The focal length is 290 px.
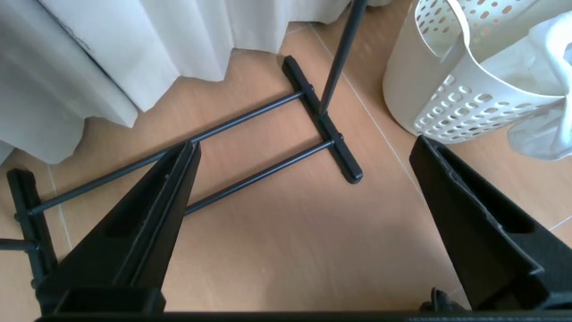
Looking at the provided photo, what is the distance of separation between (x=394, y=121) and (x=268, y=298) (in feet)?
1.89

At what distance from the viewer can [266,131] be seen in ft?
2.63

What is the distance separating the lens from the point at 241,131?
2.616 ft

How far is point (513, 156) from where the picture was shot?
0.81 meters

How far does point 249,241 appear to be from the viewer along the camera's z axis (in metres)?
0.71

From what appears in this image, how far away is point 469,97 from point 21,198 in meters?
1.03

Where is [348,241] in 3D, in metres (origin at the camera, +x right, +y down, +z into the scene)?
(0.158, 0.199, 0.720)

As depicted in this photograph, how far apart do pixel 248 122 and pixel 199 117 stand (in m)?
0.14

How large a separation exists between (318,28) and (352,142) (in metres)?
0.39

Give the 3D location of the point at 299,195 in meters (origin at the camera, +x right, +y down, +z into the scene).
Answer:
(0.040, 0.087, 0.750)

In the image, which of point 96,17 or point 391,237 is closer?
point 96,17

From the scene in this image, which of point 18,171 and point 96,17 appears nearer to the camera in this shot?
point 96,17

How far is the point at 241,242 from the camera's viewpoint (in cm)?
70.9

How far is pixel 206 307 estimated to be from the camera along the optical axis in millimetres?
659

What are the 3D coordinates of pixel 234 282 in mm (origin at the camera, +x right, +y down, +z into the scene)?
(-117, 283, 681)

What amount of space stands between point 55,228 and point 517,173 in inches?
48.00

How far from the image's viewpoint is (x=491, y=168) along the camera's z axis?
799 mm

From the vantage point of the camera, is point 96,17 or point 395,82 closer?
point 96,17

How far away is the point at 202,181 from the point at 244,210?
13.3 cm

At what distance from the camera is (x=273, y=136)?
797mm

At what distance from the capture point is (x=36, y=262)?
0.68 metres
